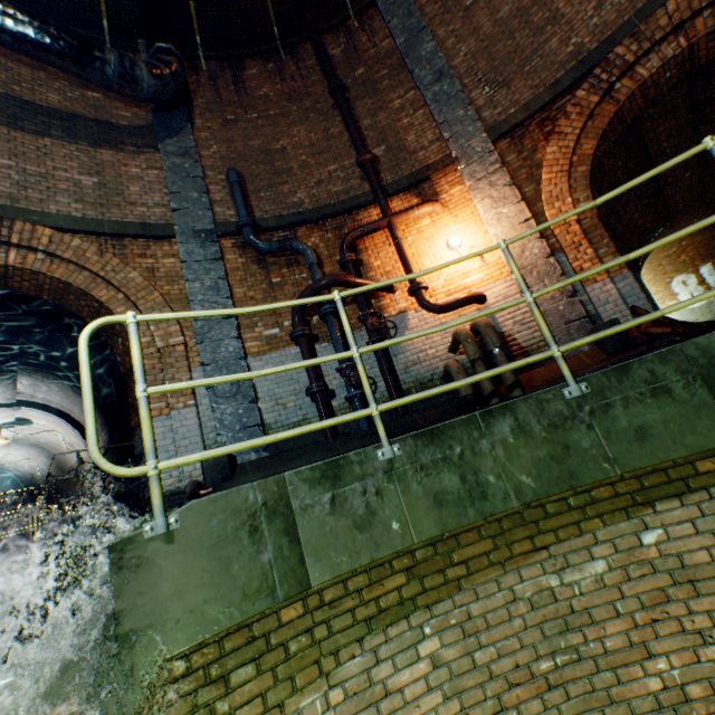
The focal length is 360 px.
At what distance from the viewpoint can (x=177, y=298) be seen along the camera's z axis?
609 cm

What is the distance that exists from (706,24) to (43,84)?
10.7 meters

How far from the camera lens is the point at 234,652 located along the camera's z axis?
7.03ft

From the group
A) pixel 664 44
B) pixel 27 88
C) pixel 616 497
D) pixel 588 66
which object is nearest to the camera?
pixel 616 497

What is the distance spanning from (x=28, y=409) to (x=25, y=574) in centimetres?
761

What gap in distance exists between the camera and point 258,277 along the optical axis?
264 inches

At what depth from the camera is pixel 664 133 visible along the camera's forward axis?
7.83m

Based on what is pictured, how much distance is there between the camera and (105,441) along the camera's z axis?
1034 centimetres

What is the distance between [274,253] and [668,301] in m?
19.0

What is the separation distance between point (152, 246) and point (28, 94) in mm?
3414

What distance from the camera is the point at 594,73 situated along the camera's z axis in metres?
5.76

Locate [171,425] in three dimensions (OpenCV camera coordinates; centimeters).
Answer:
(-278, 101, 534)

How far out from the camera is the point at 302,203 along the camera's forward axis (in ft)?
24.2

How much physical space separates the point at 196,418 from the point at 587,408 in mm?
4973

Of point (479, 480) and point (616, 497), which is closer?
point (479, 480)

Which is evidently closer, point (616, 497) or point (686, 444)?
point (686, 444)

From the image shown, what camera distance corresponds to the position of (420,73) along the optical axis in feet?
24.2

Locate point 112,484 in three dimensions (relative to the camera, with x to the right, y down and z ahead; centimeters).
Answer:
(-696, 360, 1014)

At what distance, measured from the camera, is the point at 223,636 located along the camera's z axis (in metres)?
2.15

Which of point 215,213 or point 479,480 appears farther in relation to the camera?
point 215,213

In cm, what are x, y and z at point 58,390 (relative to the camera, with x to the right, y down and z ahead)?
(-827, 91, 989)

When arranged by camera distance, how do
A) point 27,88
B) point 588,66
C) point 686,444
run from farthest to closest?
1. point 27,88
2. point 588,66
3. point 686,444

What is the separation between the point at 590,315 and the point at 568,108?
350 centimetres
